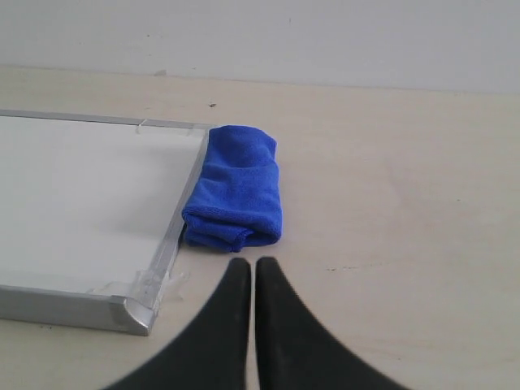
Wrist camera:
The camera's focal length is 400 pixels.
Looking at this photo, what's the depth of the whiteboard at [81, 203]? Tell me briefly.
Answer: The whiteboard at [81, 203] sits about 403mm away.
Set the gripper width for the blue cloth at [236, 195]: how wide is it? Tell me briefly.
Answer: Roughly 85mm.
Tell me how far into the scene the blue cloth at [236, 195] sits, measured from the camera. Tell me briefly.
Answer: It's 379mm away.
